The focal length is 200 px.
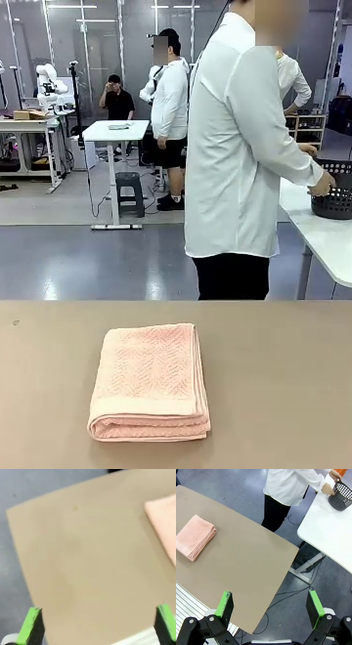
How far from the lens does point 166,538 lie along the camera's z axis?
26.16 inches

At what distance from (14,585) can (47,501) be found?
3.267ft

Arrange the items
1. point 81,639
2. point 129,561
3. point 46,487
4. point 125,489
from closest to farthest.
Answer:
point 81,639, point 129,561, point 125,489, point 46,487

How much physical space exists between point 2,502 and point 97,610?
149.7cm

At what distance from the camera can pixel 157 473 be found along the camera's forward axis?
790mm

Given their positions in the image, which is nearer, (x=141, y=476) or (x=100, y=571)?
(x=100, y=571)

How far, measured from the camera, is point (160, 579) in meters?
0.678

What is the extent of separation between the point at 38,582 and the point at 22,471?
59.71 inches

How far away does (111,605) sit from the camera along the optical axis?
25.84 inches

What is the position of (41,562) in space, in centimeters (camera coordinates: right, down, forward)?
(-16.0, 1.9, 68.9)

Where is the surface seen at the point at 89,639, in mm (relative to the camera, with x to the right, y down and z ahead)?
(3, 271, 629)

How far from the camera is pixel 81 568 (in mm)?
686

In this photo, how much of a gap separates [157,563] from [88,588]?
262mm

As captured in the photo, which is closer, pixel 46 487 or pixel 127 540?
pixel 127 540

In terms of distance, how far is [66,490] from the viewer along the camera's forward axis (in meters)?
0.760

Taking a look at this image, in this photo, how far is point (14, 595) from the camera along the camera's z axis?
1513 mm

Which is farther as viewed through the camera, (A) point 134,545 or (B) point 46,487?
(B) point 46,487

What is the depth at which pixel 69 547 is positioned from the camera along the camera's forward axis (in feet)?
2.309

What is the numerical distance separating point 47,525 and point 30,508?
0.104 metres

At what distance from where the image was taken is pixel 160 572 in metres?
0.684

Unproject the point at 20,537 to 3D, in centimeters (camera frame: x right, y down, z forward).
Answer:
(-24.7, -7.3, 71.1)

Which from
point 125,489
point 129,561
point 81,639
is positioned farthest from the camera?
point 125,489

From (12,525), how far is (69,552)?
246mm
